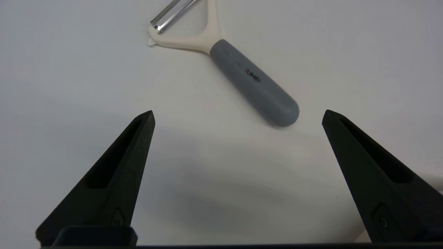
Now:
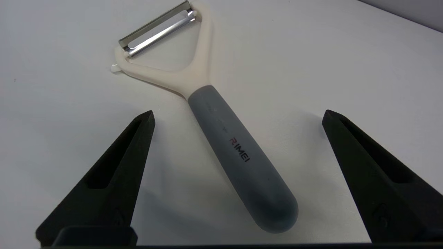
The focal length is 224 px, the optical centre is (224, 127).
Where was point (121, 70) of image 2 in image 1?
[156, 43]
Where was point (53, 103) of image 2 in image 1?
[113, 76]
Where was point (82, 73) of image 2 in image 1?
[128, 51]
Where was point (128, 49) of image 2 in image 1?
[157, 27]
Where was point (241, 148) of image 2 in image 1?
[253, 74]
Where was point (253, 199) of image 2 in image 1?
[267, 106]
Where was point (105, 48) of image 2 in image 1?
[139, 30]
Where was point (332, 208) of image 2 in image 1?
[324, 110]
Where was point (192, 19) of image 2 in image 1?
out of view
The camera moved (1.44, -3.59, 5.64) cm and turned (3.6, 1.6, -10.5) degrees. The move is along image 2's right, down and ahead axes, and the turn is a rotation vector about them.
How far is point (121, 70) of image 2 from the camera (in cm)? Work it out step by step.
Same point in image 1: (156, 43)
Lens distortion: small
With the camera's turn undone = (156, 43) rotated by (-3.6, -1.6, 10.5) degrees = (166, 47)
Parallax in x = 166 - 121 = 45 px
Pixels from centre = 166 - 224 = -58 px
Depth = (focal length × move right - pixels from centre × move ahead) / parallax = (224 × 1.44 - (-58) × 5.64) / 45 = (322.56 - (-327.12)) / 45 = 649.68 / 45 = 14.4 cm
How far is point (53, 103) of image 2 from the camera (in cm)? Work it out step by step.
Same point in image 1: (113, 76)
Lens distortion: small
With the camera's turn undone = (113, 76) rotated by (-3.6, -1.6, 10.5) degrees = (117, 70)
Parallax in x = 117 - 53 = 64 px
Pixels from centre = 117 - 224 = -107 px
Depth = (focal length × move right - pixels from centre × move ahead) / parallax = (224 × 1.44 - (-107) × 5.64) / 64 = (322.56 - (-603.48)) / 64 = 926.04 / 64 = 14.5 cm
